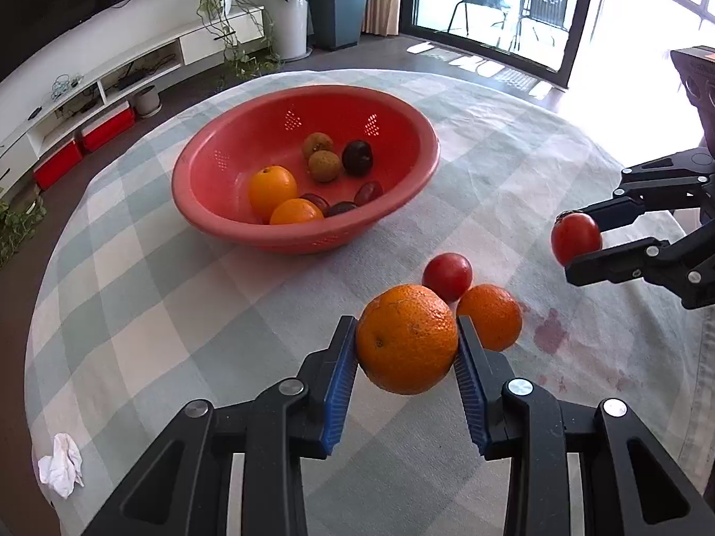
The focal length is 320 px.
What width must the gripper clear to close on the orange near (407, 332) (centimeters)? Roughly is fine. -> 3
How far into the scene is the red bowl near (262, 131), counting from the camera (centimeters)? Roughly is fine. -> 25
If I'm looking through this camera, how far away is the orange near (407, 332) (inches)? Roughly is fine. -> 3
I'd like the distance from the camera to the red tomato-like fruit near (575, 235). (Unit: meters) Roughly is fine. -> 0.15
